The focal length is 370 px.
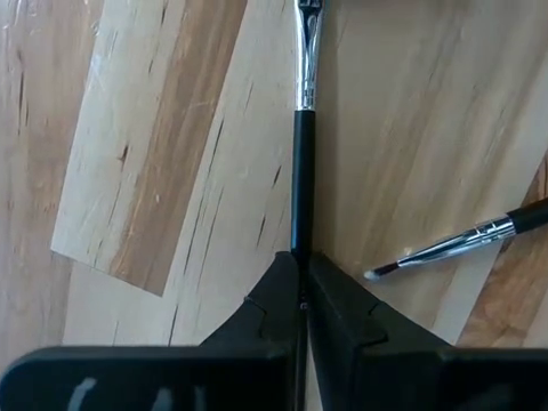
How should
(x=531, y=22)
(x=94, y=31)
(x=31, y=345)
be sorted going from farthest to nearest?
(x=31, y=345) > (x=94, y=31) > (x=531, y=22)

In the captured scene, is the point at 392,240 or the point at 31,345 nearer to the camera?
the point at 392,240

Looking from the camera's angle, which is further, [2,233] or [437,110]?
[2,233]

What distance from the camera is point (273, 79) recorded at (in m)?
0.101

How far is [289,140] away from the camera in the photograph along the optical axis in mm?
103

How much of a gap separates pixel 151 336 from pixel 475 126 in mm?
113

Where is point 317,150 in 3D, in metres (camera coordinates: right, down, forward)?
(0.012, -0.015, 0.101)

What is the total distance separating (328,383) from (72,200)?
0.095m

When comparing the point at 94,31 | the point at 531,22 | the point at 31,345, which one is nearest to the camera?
the point at 531,22

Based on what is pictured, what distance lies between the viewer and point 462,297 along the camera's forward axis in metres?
0.099

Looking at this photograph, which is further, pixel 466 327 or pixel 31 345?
pixel 31 345

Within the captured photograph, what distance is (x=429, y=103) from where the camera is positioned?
0.094 meters

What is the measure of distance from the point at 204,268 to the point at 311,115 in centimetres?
5.5

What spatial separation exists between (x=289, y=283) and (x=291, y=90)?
52 millimetres

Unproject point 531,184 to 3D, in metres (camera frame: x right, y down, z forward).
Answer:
(0.065, -0.005, 0.092)

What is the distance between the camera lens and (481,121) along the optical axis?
9.3 cm

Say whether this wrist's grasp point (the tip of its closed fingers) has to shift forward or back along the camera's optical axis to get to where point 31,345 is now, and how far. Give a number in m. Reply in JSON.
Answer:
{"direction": "forward", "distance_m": 0.020}

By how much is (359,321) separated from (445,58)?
0.226 ft

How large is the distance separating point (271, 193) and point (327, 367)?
1.89 inches

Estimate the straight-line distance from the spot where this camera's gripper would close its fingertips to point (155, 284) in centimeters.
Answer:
4.8

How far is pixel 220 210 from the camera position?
0.358 ft

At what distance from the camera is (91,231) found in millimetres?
118

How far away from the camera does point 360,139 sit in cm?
9.9

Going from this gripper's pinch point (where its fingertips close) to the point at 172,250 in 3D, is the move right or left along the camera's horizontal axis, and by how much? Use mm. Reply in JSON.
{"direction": "left", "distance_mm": 41}

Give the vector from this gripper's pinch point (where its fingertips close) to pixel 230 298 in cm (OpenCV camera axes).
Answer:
(-2.3, 0.8, 0.3)

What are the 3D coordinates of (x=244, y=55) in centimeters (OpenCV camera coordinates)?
(-0.8, -4.1, 10.2)

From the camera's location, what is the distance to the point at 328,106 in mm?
99
